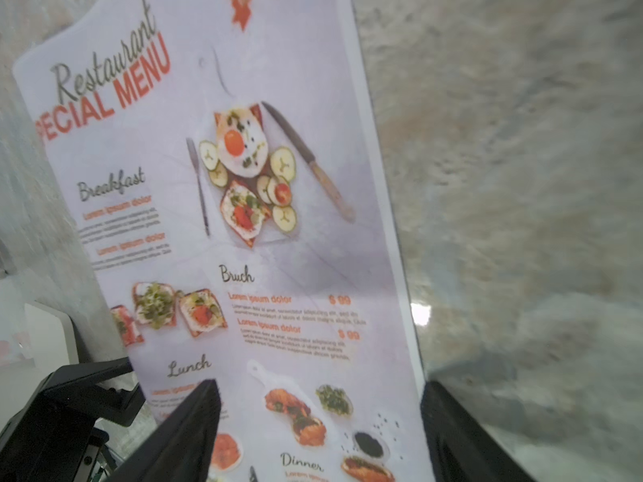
Q1. Is the menu at (200, 107) positioned to the left or right of the gripper in this frame? Tell me briefly.
A1. Looks like left.

Q2. For pointing straight at the menu at (200, 107), is the needed shift up or down in the camera frame? Tell me briefly.
A2. Up, toward the menu at (200, 107).

Q3. How far ahead along the tool axis is the menu at (200, 107) from the TCP? Answer in a sentence.
A3. The menu at (200, 107) is 5.1cm ahead.

